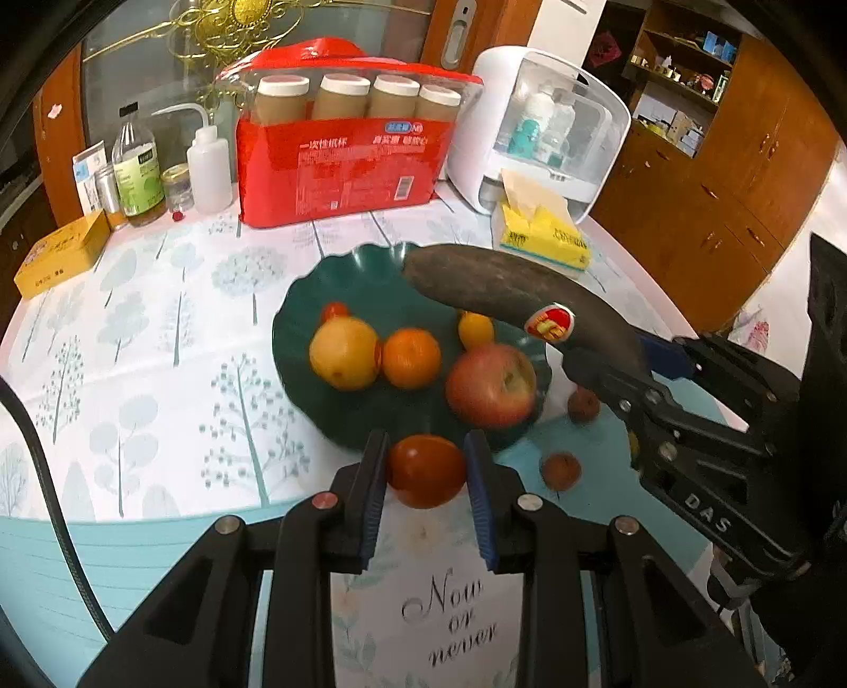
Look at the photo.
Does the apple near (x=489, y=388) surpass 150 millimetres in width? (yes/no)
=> No
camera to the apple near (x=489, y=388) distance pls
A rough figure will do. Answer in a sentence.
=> It's 210 millimetres away.
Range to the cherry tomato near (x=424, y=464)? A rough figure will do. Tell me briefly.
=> Roughly 105 millimetres from the viewpoint.
